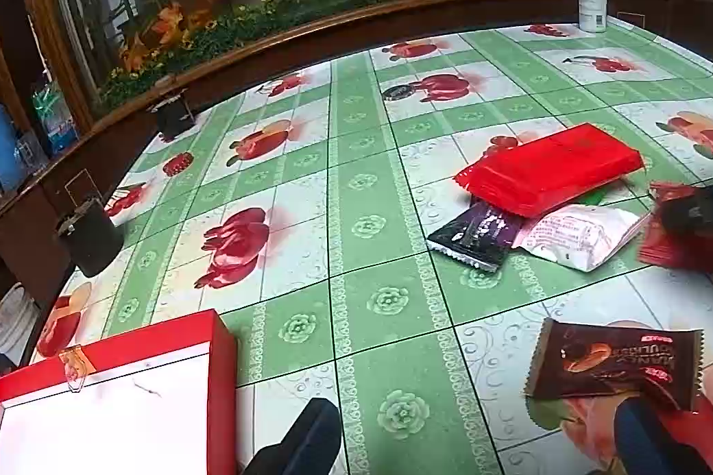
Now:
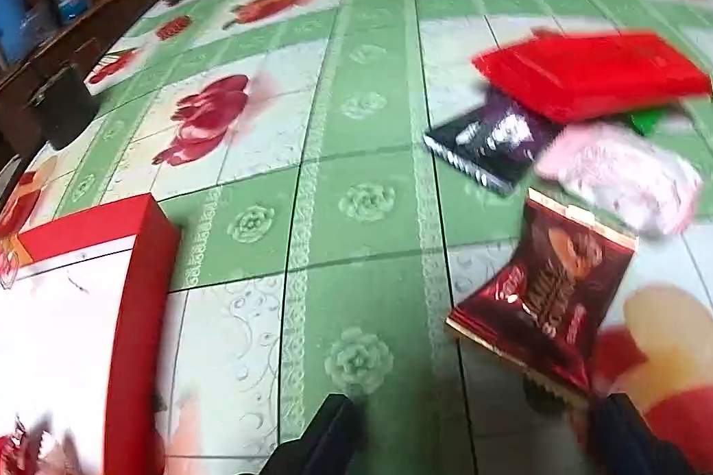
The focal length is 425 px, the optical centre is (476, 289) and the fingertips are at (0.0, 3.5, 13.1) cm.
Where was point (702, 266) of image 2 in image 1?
[648, 299]
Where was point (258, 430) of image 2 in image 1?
out of view
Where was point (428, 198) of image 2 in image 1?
[434, 292]
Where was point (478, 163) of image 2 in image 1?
[469, 253]
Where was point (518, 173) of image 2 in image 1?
[501, 257]
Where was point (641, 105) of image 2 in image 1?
[588, 188]
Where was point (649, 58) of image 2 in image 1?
[589, 150]
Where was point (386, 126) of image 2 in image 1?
[390, 241]
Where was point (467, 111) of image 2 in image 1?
[453, 219]
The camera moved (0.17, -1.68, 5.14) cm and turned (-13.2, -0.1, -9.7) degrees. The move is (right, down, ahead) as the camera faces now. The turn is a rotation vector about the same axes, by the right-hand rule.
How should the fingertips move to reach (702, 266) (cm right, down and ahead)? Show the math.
Same point in image 1: (648, 299)
Lens distortion: too large to triangulate
Estimated depth ≈ 15.1 cm
Right of the camera ≈ 8.9 cm
Down from the camera ≈ -0.9 cm
Offset = (right, down, depth) − fingertips = (8.9, -0.9, 15.1) − (0.0, 3.5, 13.1) = (8.9, -4.4, 2.0) cm
Between the fingers? no
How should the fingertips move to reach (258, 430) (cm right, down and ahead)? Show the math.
Same point in image 1: out of view, so can't triangulate
Estimated depth ≈ 11.9 cm
Right of the camera ≈ -7.1 cm
Down from the camera ≈ 4.6 cm
Offset = (right, down, depth) − fingertips = (-7.1, 4.6, 11.9) − (0.0, 3.5, 13.1) = (-7.1, 1.1, -1.2) cm
Between the fingers? no
